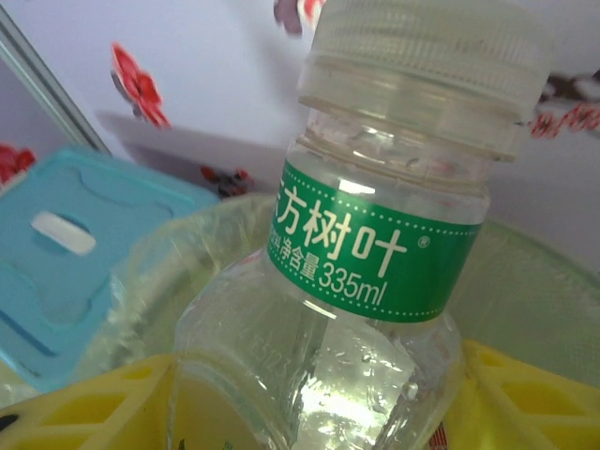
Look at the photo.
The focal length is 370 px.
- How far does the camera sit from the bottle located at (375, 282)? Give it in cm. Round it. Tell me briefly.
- Close to 8 cm.
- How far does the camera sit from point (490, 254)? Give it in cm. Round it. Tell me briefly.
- Close to 21 cm.
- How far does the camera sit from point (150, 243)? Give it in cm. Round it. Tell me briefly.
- Close to 21 cm.
